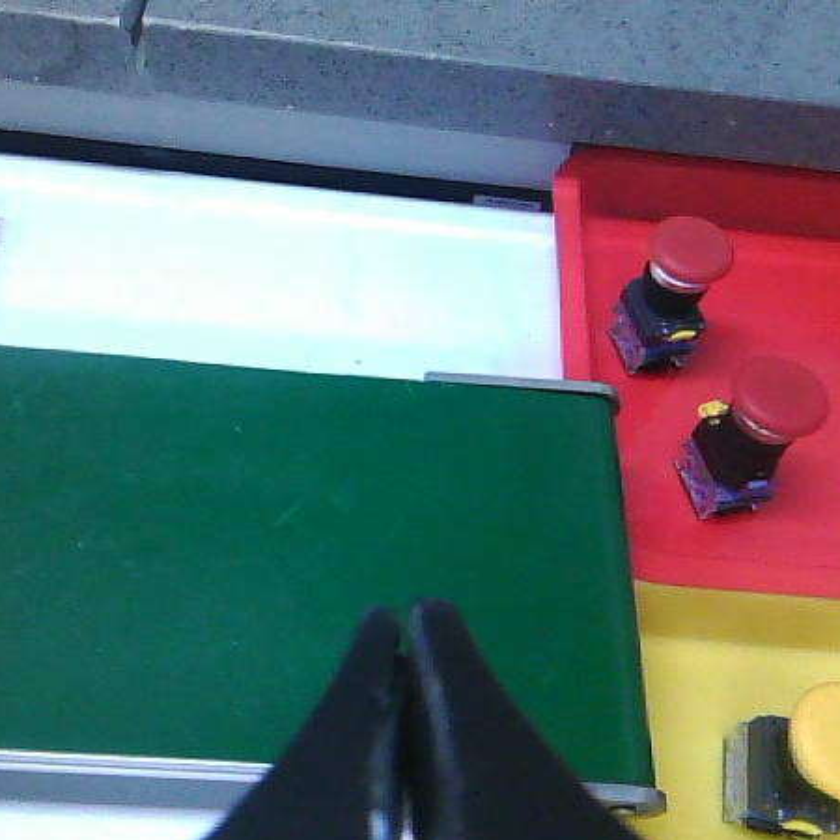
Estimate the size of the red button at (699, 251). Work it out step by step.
Actual size ≈ 3.5 cm
Opposite edges: (650, 251), (732, 251)
Size in pixels = 732 − 650 = 82 px
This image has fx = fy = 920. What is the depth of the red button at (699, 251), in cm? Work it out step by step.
Distance from the camera = focal length × actual size ÷ size in pixels = 920 × 3.5 ÷ 82 = 39.3 cm
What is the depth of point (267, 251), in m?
0.482
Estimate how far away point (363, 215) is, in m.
0.501
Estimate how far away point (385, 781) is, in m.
0.076
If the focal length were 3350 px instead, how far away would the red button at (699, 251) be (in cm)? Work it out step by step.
Distance from the camera = focal length × actual size ÷ size in pixels = 3350 × 3.5 ÷ 82 = 143.0 cm
